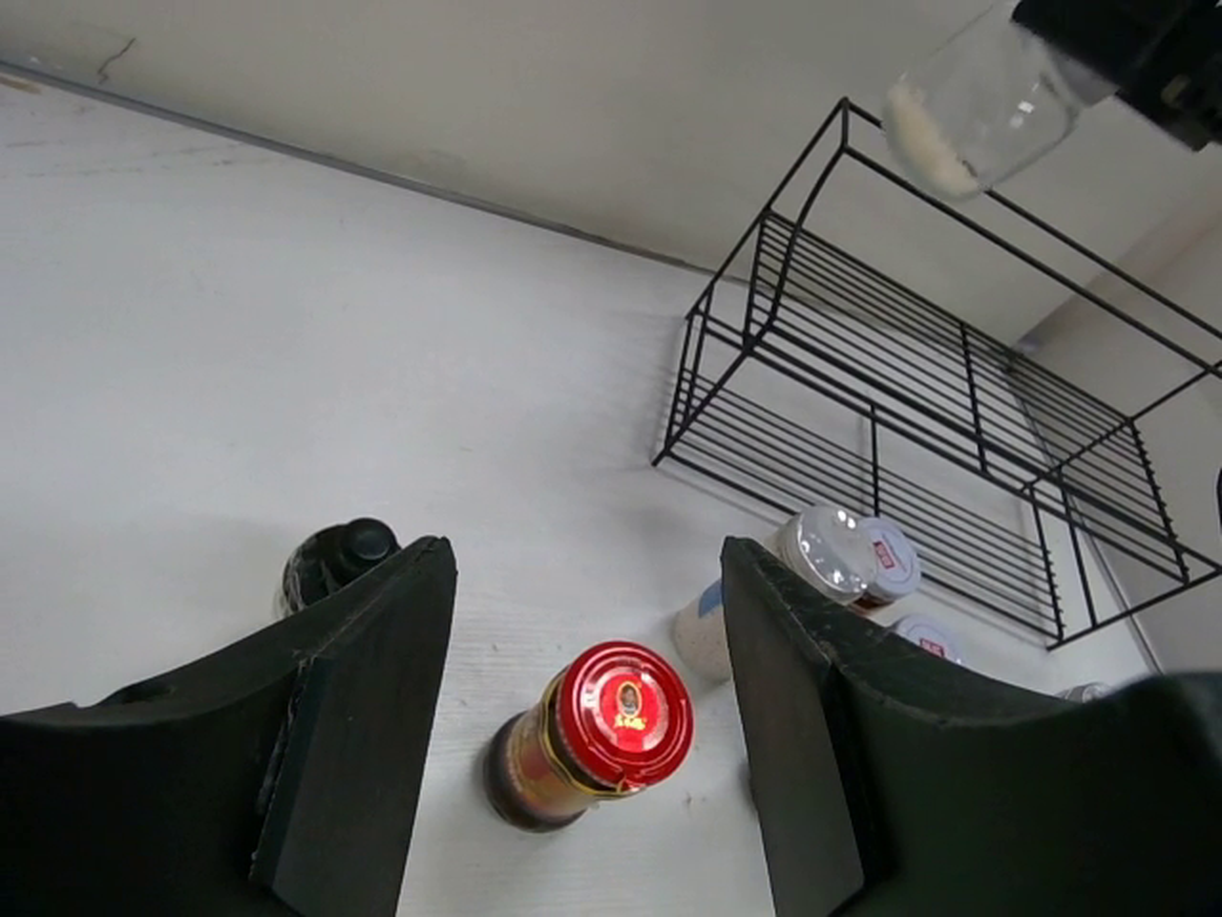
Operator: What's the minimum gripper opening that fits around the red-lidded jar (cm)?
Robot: ~6 cm
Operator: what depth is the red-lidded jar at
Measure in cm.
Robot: ~32 cm
